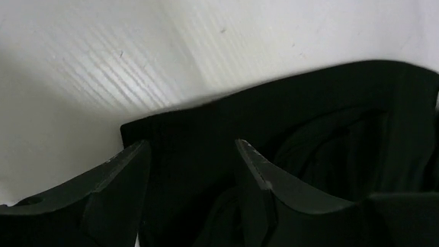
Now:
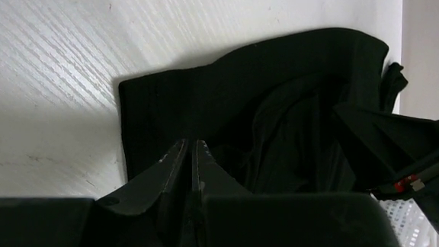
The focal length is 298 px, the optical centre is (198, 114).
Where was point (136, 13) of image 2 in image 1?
[146, 58]
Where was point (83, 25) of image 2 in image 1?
[93, 72]
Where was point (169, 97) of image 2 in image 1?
[181, 137]
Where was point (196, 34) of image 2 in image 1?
[210, 75]
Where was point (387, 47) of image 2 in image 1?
out of view
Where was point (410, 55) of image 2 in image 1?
out of view
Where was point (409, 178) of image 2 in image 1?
out of view
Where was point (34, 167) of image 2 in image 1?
hidden
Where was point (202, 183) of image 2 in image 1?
on the gripper
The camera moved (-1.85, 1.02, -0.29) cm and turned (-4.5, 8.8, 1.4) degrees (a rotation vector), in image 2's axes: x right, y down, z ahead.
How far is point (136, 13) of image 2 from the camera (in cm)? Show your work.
Same point in image 1: (146, 58)
Lens distortion: small
Corrected for the turn = (146, 58) rotated by (4.5, -8.8, -1.4) degrees = (94, 32)
Parallax in x = 94 - 136 = -42 px
Pixels from centre = 94 - 198 = -104 px
Depth = (focal length * move right - pixels from centre * move ahead) / parallax = (298 * (-1.85) - (-104) * (-0.29)) / (-42) = (-551.3 - 30.16) / (-42) = -581.46 / (-42) = 13.8 cm
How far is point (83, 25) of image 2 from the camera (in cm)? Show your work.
Same point in image 1: (93, 72)
Lens distortion: small
Corrected for the turn = (93, 72) rotated by (4.5, -8.8, -1.4) degrees = (35, 47)
Parallax in x = 35 - 83 = -48 px
Pixels from centre = 35 - 198 = -163 px
Depth = (focal length * move right - pixels from centre * move ahead) / parallax = (298 * (-1.85) - (-163) * (-0.29)) / (-48) = (-551.3 - 47.27) / (-48) = -598.57 / (-48) = 12.5 cm
